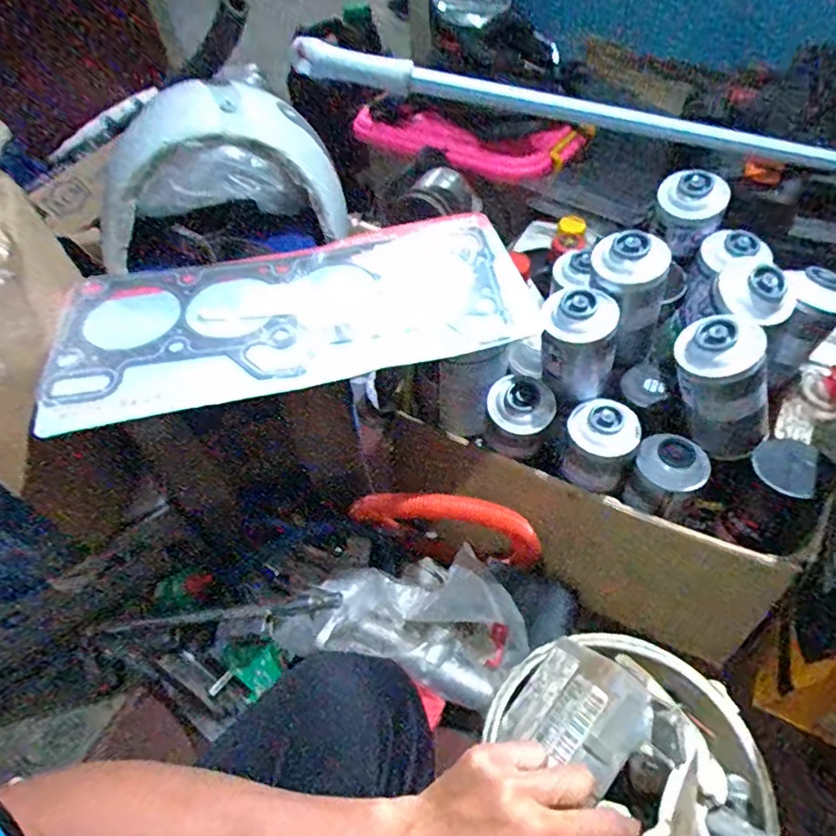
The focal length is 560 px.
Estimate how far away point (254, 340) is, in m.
0.45
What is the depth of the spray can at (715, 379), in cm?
46.9
